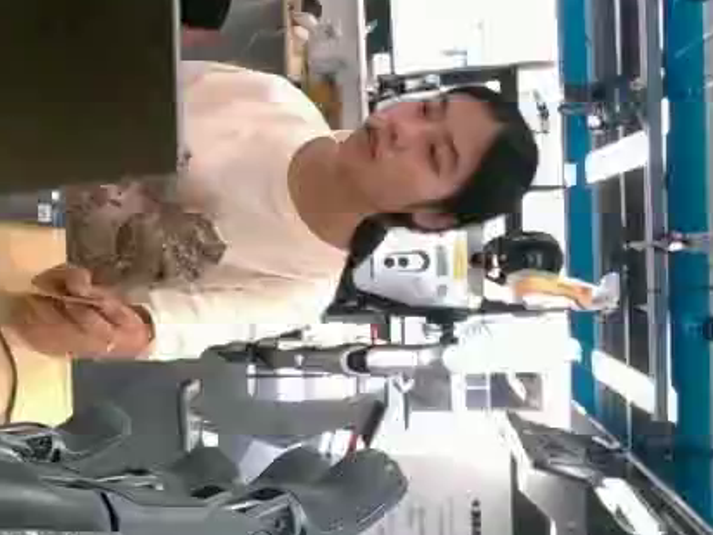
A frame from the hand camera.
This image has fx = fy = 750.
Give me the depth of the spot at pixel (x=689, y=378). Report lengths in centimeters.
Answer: 458.0 centimeters
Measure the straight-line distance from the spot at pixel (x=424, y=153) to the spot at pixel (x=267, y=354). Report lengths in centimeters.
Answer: 151.1 centimeters
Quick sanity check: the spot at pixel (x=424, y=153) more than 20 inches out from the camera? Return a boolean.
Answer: true
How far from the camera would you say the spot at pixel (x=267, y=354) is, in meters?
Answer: 2.378 meters
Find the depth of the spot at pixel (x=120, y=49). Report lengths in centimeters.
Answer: 40.7 centimeters
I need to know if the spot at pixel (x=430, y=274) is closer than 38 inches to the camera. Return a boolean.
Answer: false
